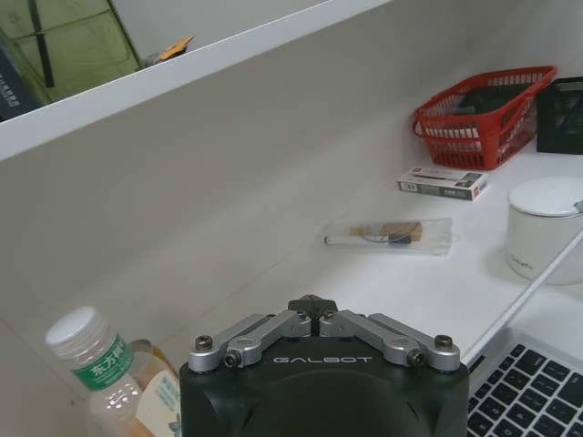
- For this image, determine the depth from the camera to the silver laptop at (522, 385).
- roughly 0.315 m
